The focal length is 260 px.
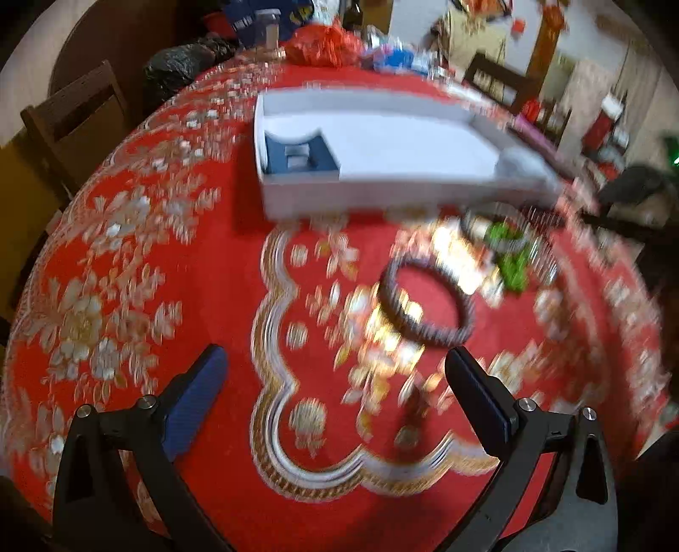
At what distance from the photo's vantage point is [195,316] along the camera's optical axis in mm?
128

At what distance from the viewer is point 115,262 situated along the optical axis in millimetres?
141

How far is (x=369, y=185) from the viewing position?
0.541 ft

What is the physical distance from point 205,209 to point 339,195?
0.327 feet

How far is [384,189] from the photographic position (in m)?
0.171

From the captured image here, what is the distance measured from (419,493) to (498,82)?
1.113 meters

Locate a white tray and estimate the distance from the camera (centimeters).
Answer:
(382, 187), 16.9 centimeters

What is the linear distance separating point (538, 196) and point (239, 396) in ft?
1.037

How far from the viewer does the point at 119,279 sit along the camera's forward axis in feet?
0.440

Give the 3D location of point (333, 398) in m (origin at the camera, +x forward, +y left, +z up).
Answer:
(0.112, 0.001, -0.056)

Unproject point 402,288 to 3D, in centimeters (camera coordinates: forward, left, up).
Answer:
(15.0, -3.9, -0.6)

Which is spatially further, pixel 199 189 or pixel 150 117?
pixel 150 117

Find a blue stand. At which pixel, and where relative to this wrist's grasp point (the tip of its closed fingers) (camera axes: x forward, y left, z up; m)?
(297,155), offset (0.059, 0.030, 0.132)

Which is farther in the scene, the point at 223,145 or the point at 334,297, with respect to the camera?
the point at 223,145

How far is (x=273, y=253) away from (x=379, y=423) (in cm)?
11.2

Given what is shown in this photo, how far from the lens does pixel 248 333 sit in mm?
126

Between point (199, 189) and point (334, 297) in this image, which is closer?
point (334, 297)

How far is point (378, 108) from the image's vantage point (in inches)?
11.94

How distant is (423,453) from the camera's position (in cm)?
9.8

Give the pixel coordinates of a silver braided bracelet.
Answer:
(425,302)
